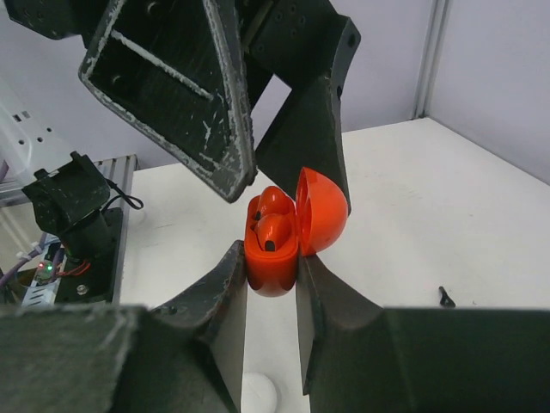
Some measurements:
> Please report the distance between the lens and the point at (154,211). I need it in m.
0.573 m.
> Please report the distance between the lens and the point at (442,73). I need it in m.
0.787 m.
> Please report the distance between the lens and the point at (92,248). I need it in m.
0.466 m.
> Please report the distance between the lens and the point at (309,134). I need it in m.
0.183 m.
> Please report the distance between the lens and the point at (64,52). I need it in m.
0.606 m.
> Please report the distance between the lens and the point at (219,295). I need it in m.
0.086 m.
